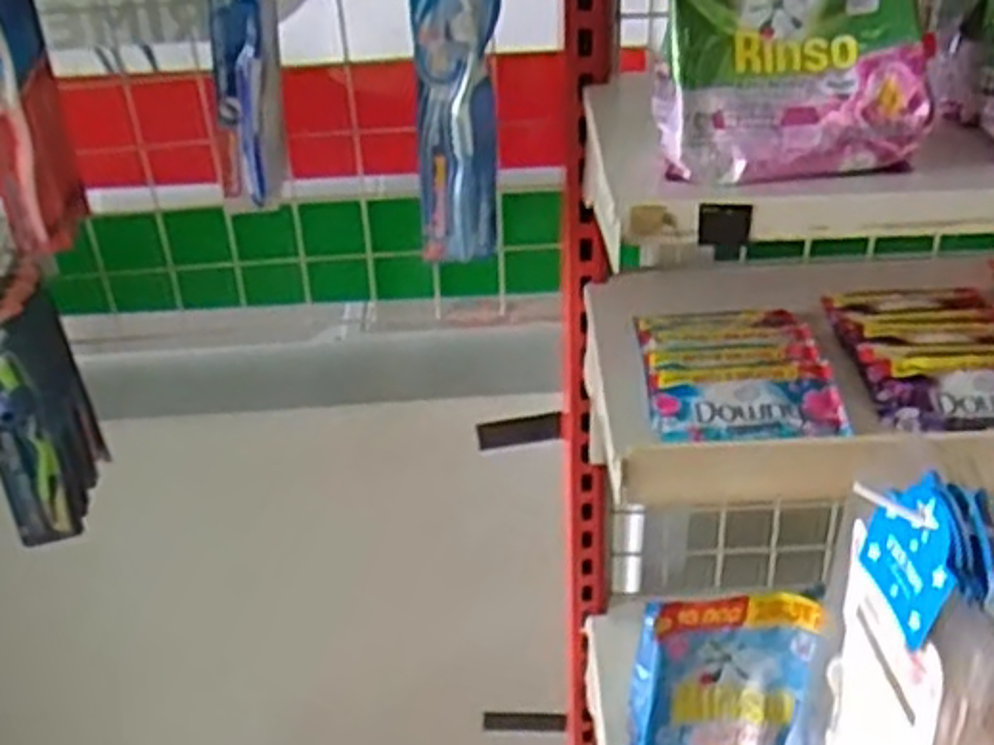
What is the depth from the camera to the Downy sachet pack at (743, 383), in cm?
71.4
